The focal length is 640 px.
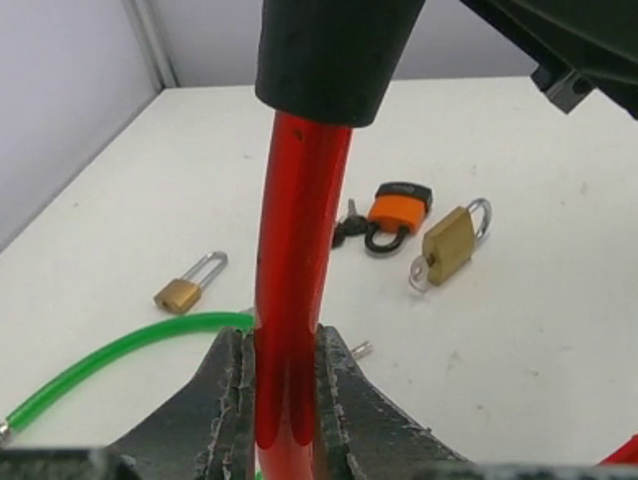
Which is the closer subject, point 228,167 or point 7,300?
point 7,300

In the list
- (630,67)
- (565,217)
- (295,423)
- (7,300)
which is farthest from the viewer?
(7,300)

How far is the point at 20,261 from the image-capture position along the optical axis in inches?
24.27

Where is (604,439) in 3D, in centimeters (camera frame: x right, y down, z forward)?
(16.0, 11.2, 36.0)

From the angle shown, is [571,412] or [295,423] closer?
[295,423]

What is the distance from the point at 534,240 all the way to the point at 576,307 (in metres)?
0.076

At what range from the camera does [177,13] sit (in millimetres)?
847

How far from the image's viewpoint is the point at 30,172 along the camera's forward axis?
0.701 m

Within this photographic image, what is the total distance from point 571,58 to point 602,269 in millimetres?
318

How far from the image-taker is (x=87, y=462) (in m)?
0.039

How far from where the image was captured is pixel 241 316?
0.481 metres

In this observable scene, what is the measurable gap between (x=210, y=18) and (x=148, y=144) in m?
0.200

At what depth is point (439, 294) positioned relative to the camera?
0.473 metres

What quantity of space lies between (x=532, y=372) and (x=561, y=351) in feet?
0.087

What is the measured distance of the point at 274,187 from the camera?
107 mm

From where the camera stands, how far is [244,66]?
865 millimetres

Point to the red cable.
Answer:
(288, 357)

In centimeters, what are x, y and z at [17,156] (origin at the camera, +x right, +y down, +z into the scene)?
(-32.8, -9.1, 68.4)

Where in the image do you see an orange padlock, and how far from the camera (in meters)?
(395,212), 0.527 meters
